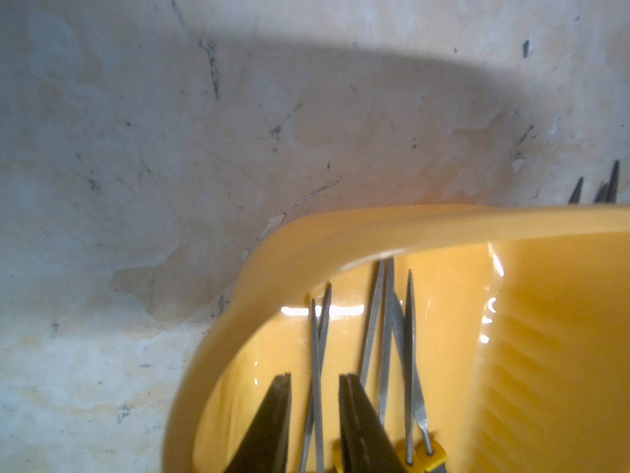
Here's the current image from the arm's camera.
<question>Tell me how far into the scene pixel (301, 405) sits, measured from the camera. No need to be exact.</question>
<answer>0.14 m.</answer>
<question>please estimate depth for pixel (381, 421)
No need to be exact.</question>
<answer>0.07 m.</answer>
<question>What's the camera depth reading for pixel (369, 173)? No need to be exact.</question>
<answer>0.11 m.</answer>
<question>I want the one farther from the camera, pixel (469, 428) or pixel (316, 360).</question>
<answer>Pixel (469, 428).</answer>
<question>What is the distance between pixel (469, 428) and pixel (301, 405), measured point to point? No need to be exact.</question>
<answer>0.12 m.</answer>
